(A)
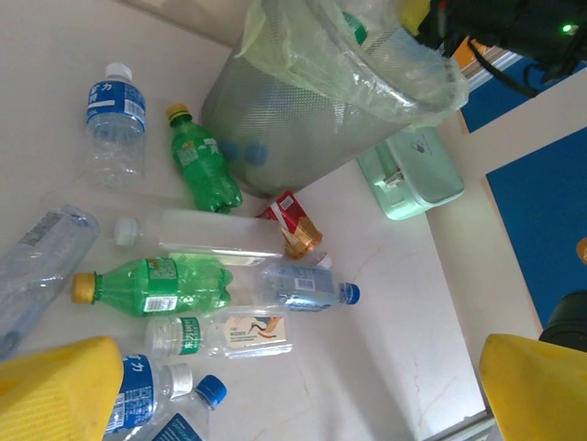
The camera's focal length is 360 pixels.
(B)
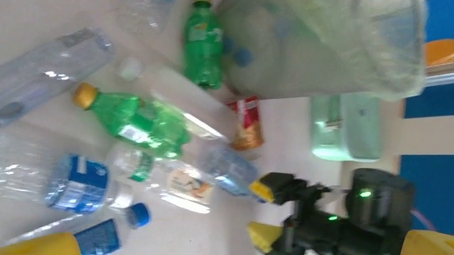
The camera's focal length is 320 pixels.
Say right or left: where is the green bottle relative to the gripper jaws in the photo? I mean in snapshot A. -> left
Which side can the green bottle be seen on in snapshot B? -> left
